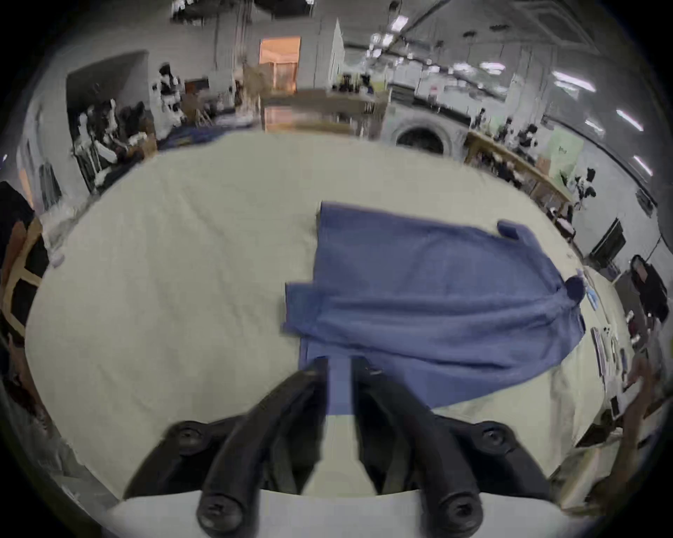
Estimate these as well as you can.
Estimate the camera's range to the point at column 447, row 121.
Somewhere near 91.0 centimetres.

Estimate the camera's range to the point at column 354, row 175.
Somewhere near 43.1 centimetres.

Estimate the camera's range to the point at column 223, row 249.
Somewhere near 23.8 centimetres.

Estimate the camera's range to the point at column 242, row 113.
Somewhere near 255.0 centimetres.

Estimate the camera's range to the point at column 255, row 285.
Somewhere near 21.3 centimetres.

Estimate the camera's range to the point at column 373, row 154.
Somewhere near 56.8 centimetres.

